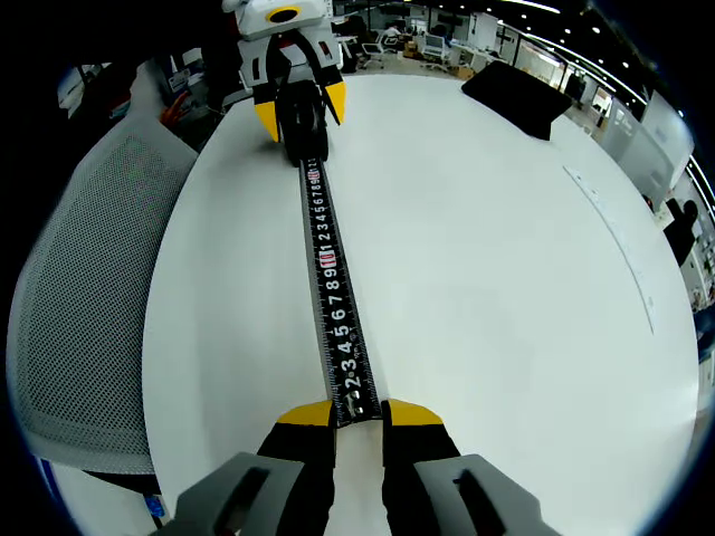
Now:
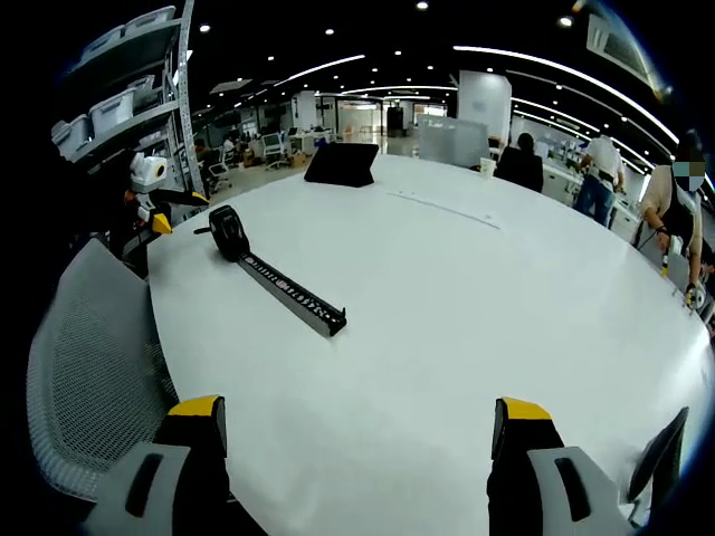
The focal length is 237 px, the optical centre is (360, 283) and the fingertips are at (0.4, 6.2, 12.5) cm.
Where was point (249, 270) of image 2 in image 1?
[302, 187]
